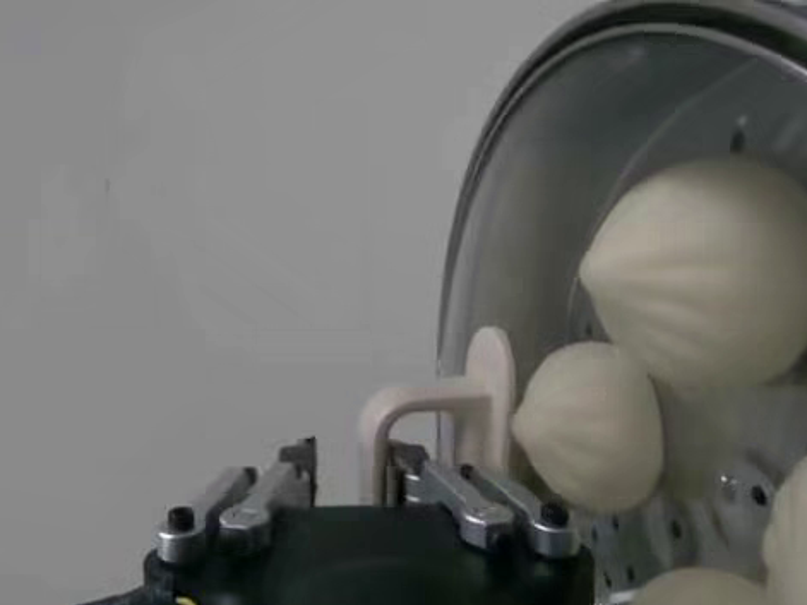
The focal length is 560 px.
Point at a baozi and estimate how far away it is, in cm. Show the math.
Location: (705, 263)
Opposite edges: (662, 171), (767, 380)
Span in the image = √((767 − 662)² + (380 − 171)²) = 234 px
Real span ≈ 7.1 cm
Depth = focal length × real span ÷ span in the image = 560 × 7.1 ÷ 234 = 17.0 cm
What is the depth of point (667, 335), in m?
0.174
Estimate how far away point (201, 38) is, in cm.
45.2
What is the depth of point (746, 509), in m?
0.200
